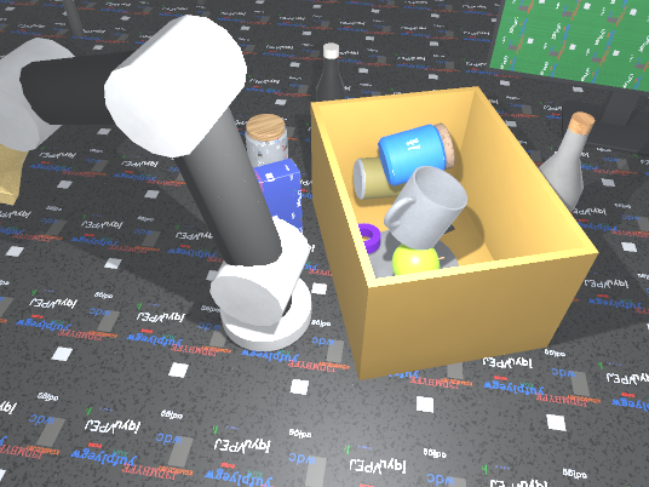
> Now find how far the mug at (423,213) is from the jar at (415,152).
14.6 centimetres
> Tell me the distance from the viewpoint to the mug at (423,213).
75.6 centimetres
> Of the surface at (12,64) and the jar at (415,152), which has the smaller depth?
The surface at (12,64)
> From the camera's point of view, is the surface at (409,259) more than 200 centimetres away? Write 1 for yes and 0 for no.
0
